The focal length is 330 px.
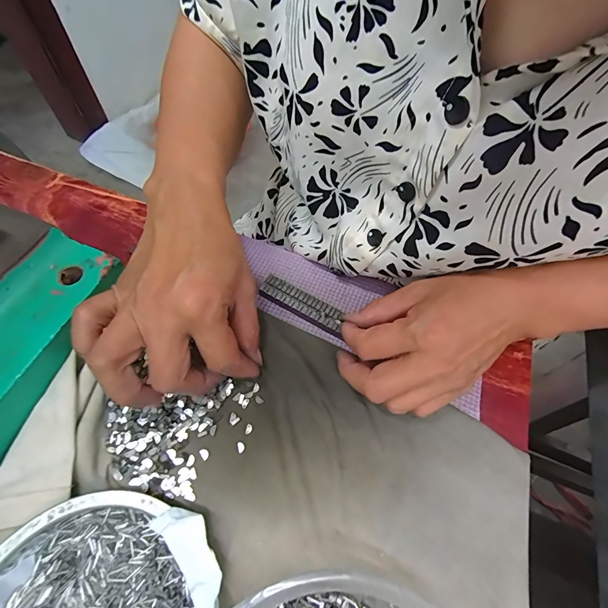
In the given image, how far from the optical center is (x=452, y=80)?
0.16m

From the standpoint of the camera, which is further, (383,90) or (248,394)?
(248,394)

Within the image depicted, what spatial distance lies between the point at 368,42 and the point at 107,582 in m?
0.32

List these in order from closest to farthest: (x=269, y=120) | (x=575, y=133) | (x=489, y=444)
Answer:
(x=575, y=133) → (x=489, y=444) → (x=269, y=120)

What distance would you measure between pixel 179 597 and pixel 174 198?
0.742ft

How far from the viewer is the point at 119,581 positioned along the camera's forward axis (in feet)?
0.57

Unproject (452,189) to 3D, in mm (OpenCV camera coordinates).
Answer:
(80, -61, 176)

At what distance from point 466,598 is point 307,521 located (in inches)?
3.82

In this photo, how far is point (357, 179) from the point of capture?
233mm

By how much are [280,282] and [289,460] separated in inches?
5.23

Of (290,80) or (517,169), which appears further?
(290,80)

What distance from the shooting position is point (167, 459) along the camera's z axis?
207mm

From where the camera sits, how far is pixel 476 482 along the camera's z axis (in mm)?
214

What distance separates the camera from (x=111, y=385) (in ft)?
0.56

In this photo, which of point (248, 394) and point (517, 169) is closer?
point (517, 169)

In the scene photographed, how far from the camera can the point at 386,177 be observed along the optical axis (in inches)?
8.29

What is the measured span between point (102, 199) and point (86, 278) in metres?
0.15

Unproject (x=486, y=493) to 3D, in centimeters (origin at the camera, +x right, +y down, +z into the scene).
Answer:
(11.8, 12.2, 21.2)

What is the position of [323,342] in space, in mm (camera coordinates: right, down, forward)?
(14, 29, 247)

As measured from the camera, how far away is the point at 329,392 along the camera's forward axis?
0.23m

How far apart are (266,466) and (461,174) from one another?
203 mm

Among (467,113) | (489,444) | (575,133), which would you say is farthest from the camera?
(489,444)

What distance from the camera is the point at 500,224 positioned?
171 millimetres
